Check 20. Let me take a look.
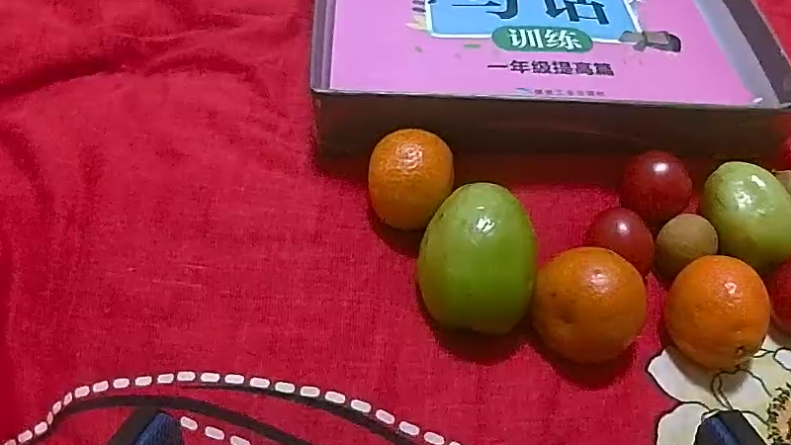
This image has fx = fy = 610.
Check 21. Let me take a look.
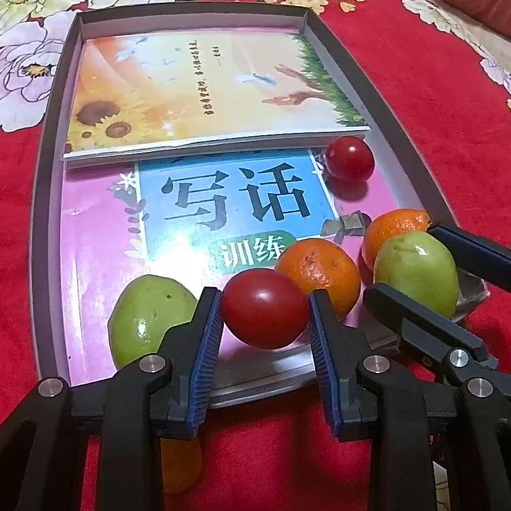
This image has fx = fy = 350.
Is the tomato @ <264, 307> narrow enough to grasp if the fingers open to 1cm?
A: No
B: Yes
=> A: No
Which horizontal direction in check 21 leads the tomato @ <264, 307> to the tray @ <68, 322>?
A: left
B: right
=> A: left
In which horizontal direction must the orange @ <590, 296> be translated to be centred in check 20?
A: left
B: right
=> A: left
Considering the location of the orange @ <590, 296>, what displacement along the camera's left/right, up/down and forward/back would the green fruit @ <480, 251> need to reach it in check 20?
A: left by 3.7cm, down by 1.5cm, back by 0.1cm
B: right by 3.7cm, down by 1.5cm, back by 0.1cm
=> B: right by 3.7cm, down by 1.5cm, back by 0.1cm
